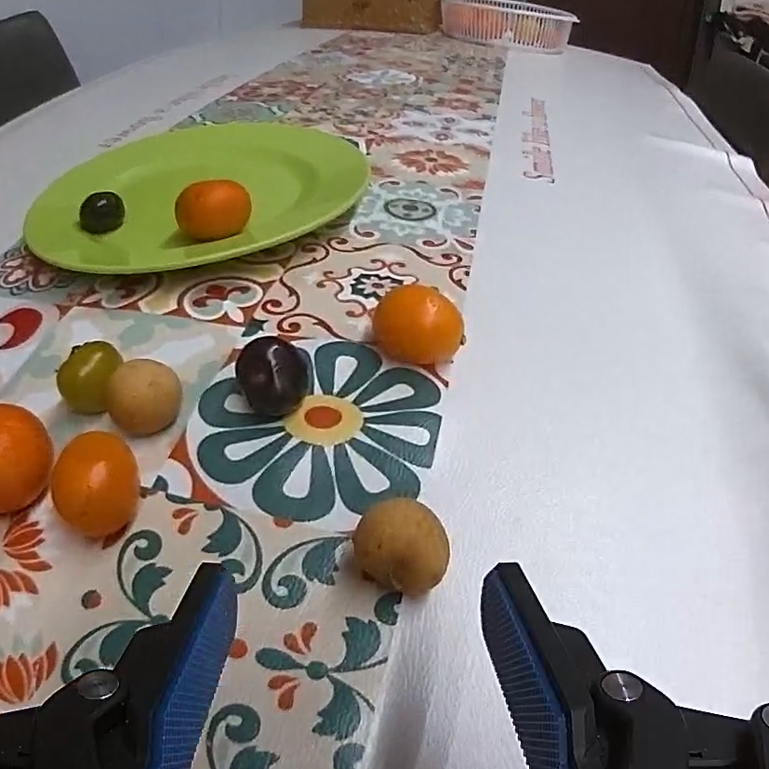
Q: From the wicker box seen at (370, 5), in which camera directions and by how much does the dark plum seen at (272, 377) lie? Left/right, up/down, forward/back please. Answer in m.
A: left: 0.050, down: 0.747, back: 0.653
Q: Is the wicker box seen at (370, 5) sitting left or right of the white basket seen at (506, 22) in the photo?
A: left
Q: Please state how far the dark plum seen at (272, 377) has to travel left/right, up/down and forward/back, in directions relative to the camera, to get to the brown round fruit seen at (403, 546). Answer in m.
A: right: 0.042, down: 0.049, back: 0.048
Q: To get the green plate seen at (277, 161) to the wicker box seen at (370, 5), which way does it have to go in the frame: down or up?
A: up
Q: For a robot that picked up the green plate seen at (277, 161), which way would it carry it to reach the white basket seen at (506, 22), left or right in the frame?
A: right
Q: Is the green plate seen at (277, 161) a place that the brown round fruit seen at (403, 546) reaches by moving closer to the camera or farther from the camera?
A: farther
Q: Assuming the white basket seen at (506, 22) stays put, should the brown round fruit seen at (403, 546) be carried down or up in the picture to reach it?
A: up
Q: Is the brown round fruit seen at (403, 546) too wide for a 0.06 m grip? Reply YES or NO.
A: NO.
